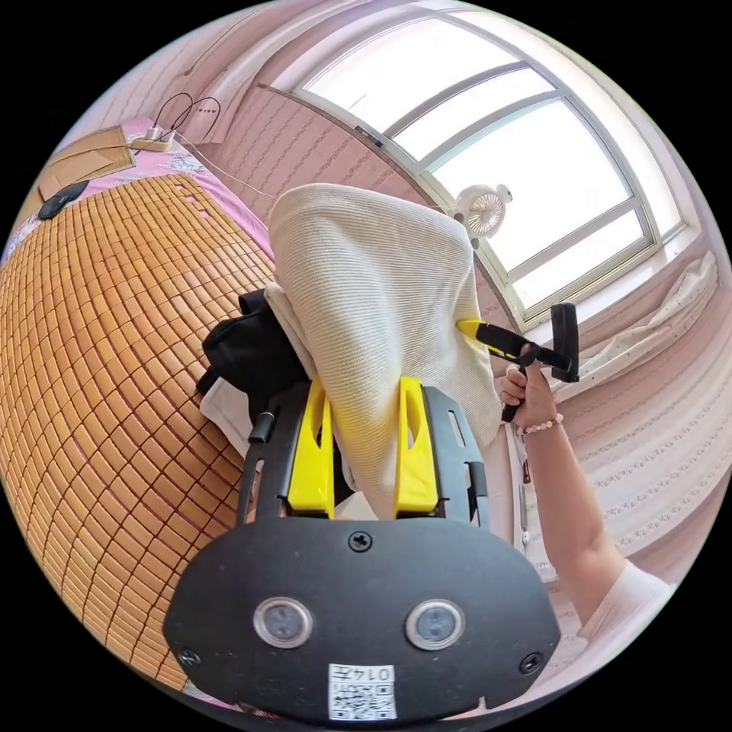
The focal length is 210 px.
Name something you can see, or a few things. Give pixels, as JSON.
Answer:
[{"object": "bamboo mat", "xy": [99, 366]}, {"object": "window", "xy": [488, 113]}]

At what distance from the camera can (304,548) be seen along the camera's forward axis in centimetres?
4.3

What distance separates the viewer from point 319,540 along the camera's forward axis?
0.149 ft

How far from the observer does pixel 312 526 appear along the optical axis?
49 mm

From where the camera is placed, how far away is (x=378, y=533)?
48 mm

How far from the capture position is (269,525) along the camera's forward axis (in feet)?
0.156

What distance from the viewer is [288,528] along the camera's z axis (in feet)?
0.156

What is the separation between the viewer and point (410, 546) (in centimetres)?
4.5
